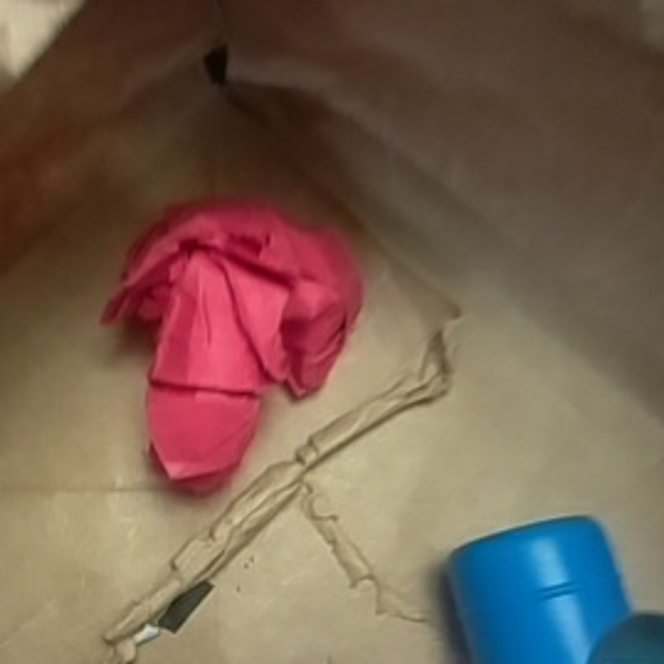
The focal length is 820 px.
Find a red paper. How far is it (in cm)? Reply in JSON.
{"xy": [248, 292], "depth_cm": 16.6}
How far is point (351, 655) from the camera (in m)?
0.188
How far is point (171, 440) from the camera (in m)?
0.172
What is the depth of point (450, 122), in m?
0.190
